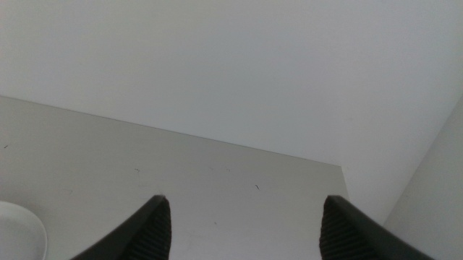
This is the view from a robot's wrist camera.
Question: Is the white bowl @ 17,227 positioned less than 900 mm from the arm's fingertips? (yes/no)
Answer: Yes

